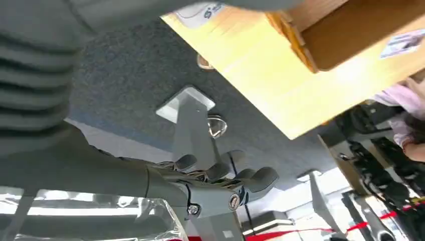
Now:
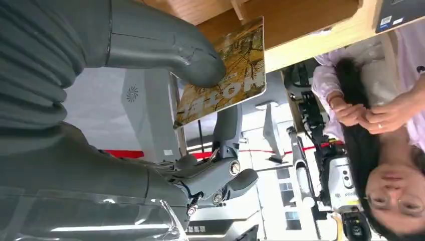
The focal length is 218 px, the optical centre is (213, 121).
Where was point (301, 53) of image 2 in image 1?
[383, 79]
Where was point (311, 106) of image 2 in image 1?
[371, 163]
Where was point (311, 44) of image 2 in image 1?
[396, 66]
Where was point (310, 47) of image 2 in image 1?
[394, 70]
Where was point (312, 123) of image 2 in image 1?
[380, 183]
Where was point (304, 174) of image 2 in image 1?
out of view
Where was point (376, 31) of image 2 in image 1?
out of view
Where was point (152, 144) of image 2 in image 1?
[210, 224]
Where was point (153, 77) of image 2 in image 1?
[200, 151]
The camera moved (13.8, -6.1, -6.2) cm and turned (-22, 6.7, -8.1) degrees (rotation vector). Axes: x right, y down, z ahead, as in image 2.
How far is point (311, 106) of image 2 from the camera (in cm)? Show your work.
Match in image 1: (371, 163)
Lens distortion: small
Corrected for the turn = (371, 163) rotated by (22, -6.7, 8.1) degrees = (332, 97)
Disparity in x = 332 - 311 = 21 px
Pixels from centre = 332 - 213 = 119 px
Depth = (focal length · move right - pixels from centre · move ahead) / disparity = (218 · 13.8 - 119 · (-6.2)) / 21 = (3008.4 - (-737.8)) / 21 = 3746.2 / 21 = 178.4 cm
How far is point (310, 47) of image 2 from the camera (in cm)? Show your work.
Match in image 1: (394, 70)
Lens distortion: small
Corrected for the turn = (394, 70) rotated by (22, -6.7, 8.1) degrees = (389, 7)
Disparity in x = 389 - 310 = 79 px
Pixels from centre = 389 - 213 = 176 px
Depth = (focal length · move right - pixels from centre · move ahead) / disparity = (218 · 13.8 - 176 · (-6.2)) / 79 = (3008.4 - (-1091.2)) / 79 = 4099.6 / 79 = 51.9 cm
